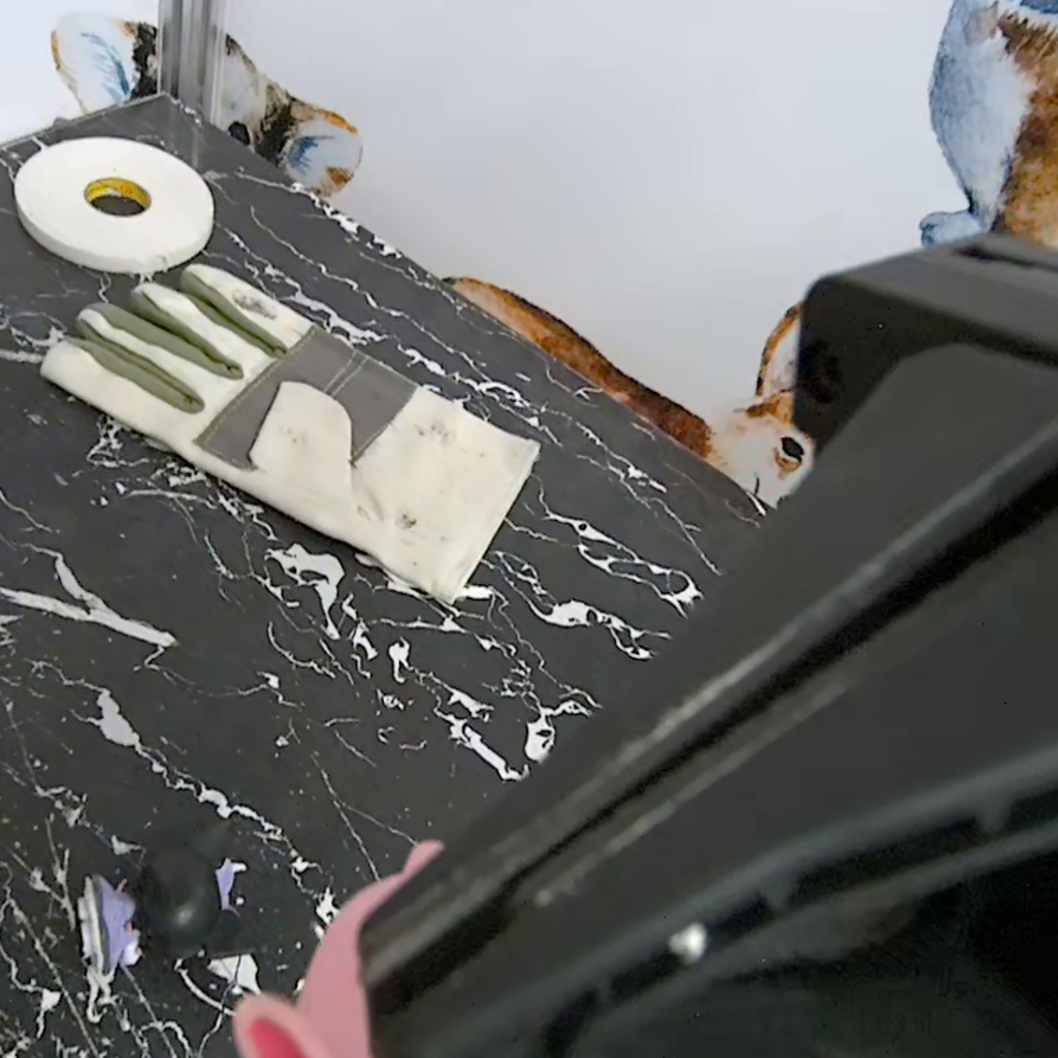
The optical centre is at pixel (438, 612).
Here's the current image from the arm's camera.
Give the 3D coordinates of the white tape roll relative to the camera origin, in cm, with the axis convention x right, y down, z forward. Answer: (-19.3, -24.1, 60.0)
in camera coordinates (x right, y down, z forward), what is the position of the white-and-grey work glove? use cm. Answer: (-11.7, -12.6, 52.7)
